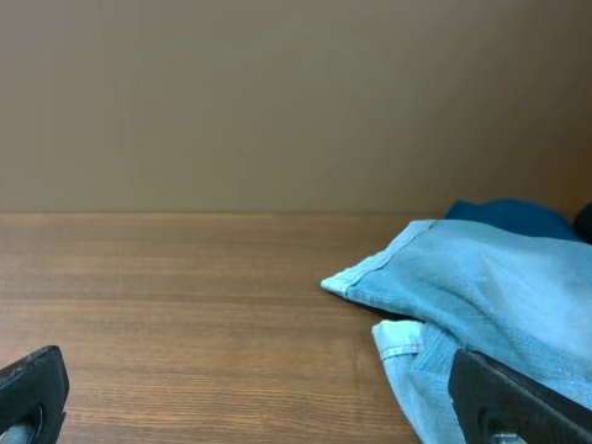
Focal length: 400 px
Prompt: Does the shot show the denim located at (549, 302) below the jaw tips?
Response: no

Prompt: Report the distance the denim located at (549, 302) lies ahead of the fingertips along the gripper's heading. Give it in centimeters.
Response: about 22.9cm

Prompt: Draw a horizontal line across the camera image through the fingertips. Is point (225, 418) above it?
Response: no

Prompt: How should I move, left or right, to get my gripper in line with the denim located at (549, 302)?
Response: right

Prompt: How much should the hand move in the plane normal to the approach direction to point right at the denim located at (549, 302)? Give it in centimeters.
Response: 25.6cm right; 14.8cm down

